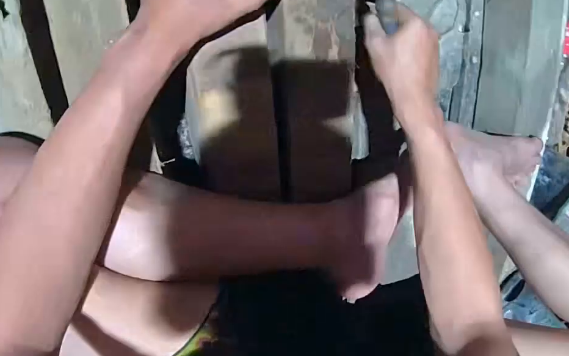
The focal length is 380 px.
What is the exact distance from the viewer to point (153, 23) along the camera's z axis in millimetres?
234

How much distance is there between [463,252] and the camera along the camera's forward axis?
307 millimetres

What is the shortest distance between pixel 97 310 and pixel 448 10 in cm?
56.7

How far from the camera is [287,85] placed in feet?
1.120

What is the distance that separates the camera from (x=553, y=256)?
380 millimetres

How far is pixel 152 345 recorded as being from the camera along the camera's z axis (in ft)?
0.905

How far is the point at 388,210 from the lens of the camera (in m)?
0.403

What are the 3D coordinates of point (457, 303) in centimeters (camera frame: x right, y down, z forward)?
(15.6, 11.0, 29.9)

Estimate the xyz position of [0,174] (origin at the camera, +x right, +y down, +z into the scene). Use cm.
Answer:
(-18.7, -0.6, 19.6)

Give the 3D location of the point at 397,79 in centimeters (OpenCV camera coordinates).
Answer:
(11.0, -9.8, 34.9)

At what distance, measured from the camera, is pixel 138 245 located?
10.60 inches

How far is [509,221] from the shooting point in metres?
0.417

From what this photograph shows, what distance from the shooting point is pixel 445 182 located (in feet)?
1.065

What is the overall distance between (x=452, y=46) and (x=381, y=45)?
229mm
